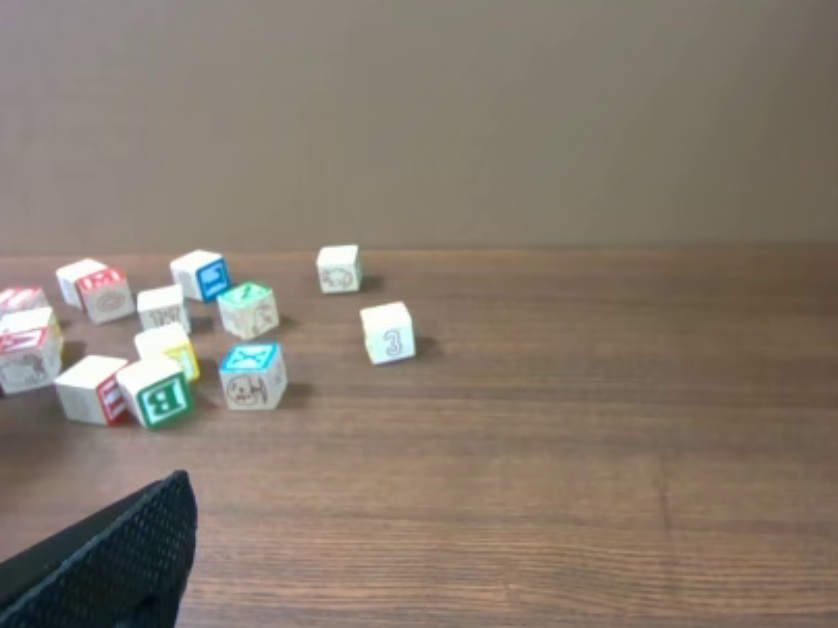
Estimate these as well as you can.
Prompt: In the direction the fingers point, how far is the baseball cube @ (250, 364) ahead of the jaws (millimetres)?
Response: It's 276mm.

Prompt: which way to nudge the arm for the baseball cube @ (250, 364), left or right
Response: My answer: left.

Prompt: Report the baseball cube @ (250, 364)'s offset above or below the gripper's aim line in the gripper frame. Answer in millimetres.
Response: Shift 154mm down.

